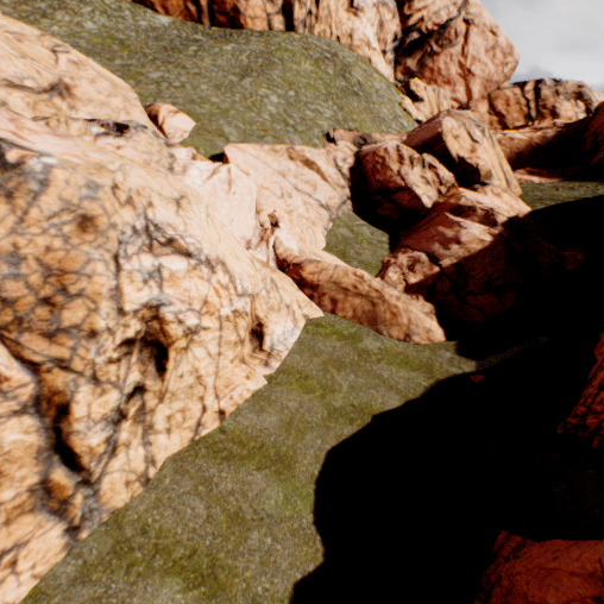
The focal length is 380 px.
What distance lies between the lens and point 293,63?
3595cm

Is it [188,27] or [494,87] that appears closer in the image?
[188,27]

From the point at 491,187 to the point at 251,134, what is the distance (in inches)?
653

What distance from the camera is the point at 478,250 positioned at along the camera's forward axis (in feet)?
61.0

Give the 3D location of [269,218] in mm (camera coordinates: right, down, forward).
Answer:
(-1537, -4026, 18330)

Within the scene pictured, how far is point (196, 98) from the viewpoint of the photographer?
87.8 ft

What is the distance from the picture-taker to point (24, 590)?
307 inches

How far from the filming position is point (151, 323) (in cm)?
900

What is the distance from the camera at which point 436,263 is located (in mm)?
18843

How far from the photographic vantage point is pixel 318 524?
9539mm

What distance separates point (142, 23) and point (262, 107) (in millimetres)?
17261

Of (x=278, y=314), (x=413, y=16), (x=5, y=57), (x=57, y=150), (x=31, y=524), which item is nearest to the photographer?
(x=31, y=524)

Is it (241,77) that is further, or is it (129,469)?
(241,77)

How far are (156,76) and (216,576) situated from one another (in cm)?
3090

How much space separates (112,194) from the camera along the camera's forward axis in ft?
27.7

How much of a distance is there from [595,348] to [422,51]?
63440 millimetres

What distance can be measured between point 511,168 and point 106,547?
4382cm

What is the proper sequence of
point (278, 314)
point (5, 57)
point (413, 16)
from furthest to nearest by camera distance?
point (413, 16) > point (5, 57) > point (278, 314)

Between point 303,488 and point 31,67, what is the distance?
22.0m

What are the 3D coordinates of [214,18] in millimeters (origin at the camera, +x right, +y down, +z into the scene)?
(-8734, -28574, 38568)

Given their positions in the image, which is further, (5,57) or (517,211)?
(517,211)

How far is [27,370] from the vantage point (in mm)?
7278

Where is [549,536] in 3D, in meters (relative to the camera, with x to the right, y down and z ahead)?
(5.32, 5.03, 7.99)
